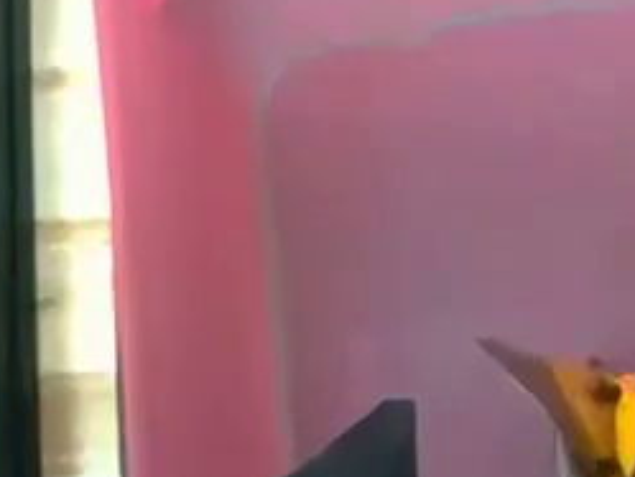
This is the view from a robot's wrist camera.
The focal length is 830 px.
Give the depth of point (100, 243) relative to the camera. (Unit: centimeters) 24.7cm
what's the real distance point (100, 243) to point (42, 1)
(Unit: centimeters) 7.5cm
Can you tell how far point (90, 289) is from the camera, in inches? 9.7in
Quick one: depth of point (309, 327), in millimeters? 224mm
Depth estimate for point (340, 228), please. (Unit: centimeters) 22.6cm
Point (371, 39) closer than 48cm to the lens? yes
